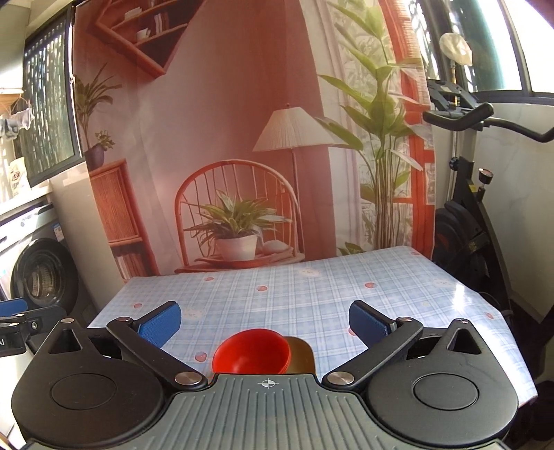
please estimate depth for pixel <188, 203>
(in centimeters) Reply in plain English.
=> Pixel <188, 203> appears at a camera distance of 83.1 cm.
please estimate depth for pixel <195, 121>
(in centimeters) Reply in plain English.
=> Pixel <195, 121> appears at a camera distance of 72.4 cm.
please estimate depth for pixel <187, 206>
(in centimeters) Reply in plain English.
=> Pixel <187, 206> appears at a camera distance of 83.5 cm.
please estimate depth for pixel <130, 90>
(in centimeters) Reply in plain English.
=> Pixel <130, 90> appears at a camera distance of 67.9 cm.
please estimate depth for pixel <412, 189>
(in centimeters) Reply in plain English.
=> Pixel <412, 189> appears at a camera distance of 77.0 cm.
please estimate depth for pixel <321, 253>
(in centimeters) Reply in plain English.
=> Pixel <321, 253> appears at a camera distance of 89.5 cm.
